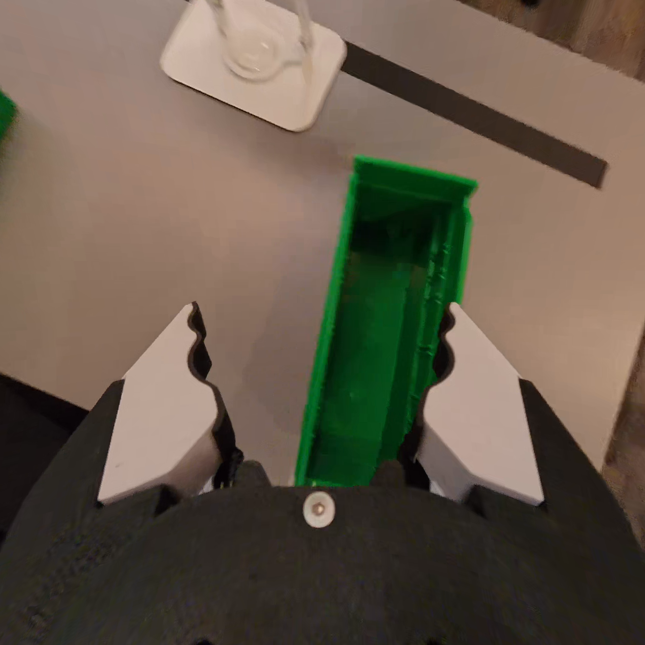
Q: Pixel [294, 604] and pixel [189, 267]: which of them is farther from the lens? Answer in a sentence.
A: That's pixel [189, 267].
Q: From the camera, how far is pixel [290, 364]? No need to be exact. Tell me briefly.
A: Around 36 centimeters.
Q: distance camera pixel [212, 596]
No need to be exact. Answer in a sentence.
A: It's 4 centimeters away.
